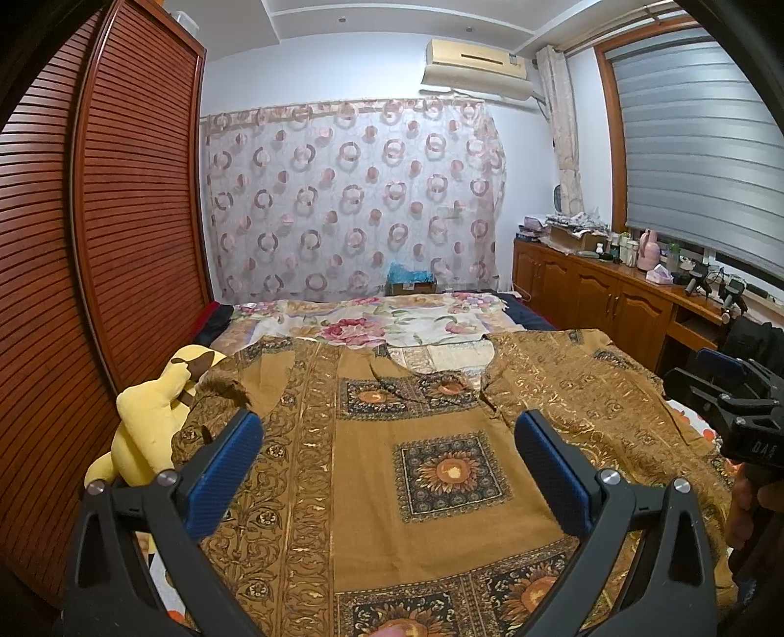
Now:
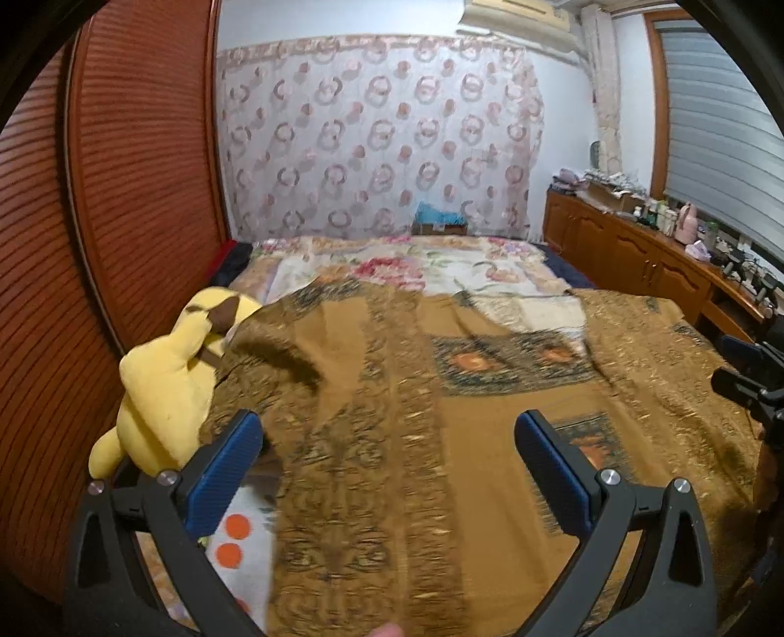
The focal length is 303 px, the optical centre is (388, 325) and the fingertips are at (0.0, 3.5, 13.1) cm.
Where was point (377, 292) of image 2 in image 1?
[306, 347]
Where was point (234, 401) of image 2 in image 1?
[196, 418]
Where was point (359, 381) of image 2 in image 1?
[276, 406]
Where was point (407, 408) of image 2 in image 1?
[309, 425]
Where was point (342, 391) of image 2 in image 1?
[263, 411]
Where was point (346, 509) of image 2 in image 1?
[255, 484]
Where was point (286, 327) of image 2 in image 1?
[238, 373]
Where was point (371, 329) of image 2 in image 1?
[294, 373]
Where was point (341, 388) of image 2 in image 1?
[262, 410]
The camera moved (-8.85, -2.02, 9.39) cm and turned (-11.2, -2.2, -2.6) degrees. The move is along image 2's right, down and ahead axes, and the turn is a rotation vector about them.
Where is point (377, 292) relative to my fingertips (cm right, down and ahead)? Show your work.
In image 1: (306, 347)
Lens distortion: small
With the camera's turn undone = (306, 347) rotated by (11.2, 2.2, 2.6) degrees = (318, 284)
Disparity in x = 318 - 377 = -59 px
Pixels from centre = 318 - 388 = -70 px
Depth = (focal length * move right - pixels from centre * move ahead) / disparity = (303 * (-8.85) - (-70) * 9.39) / (-59) = (-2681.55 - (-657.3)) / (-59) = -2024.25 / (-59) = 34.3 cm
Right of the camera = (x - centre x) * depth / focal length = (377 - 388) * 34.3 / 303 = -1.2 cm
Down from the camera = (y - centre y) * depth / focal length = (292 - 325) * 34.3 / 303 = -3.7 cm
From the fingertips = (right, down, depth) - fingertips = (-1.2, -3.7, 34.3) - (0.0, 3.5, 13.1) = (-1.2, -7.2, 21.2) cm
Between the fingers? no
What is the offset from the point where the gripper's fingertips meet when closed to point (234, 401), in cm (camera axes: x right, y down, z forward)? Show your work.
In image 1: (196, 418)
Lens distortion: too large to triangulate
Estimated depth ~ 21.3 cm
Right of the camera ~ -12.3 cm
Down from the camera ~ 6.1 cm
From the fingertips = (right, down, depth) - fingertips = (-12.3, 6.1, 21.3) - (0.0, 3.5, 13.1) = (-12.3, 2.6, 8.2) cm
Between the fingers? no
